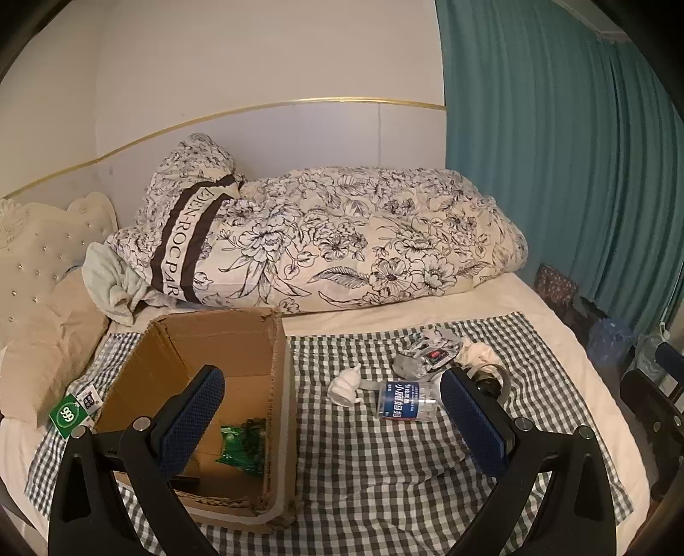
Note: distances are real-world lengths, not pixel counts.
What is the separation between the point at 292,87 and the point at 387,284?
104.6 cm

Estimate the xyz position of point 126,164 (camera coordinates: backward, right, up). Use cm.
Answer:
(-107.6, -122.8, 77.3)

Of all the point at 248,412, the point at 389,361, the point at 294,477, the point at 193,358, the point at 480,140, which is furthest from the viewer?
the point at 480,140

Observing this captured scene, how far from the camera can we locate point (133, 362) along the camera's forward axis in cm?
29.6

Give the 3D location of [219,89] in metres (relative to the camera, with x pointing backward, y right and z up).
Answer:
(-0.919, -0.553, 1.007)

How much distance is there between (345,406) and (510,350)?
34.8 cm

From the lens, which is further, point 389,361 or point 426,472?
point 389,361

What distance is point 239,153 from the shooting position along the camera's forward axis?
43.45 inches

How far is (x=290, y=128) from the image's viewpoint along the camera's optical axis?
41.21 inches

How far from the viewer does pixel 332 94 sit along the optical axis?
95.9 centimetres

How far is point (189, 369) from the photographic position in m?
0.432

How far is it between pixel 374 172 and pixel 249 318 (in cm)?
65.9

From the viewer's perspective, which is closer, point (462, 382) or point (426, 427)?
point (462, 382)

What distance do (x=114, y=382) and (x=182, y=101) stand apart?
139.8cm

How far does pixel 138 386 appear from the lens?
295 millimetres

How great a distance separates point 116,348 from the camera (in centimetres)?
50.0

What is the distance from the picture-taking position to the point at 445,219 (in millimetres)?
661

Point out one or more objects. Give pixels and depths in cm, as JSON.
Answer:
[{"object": "box", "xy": [280, 385], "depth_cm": 28.4}]
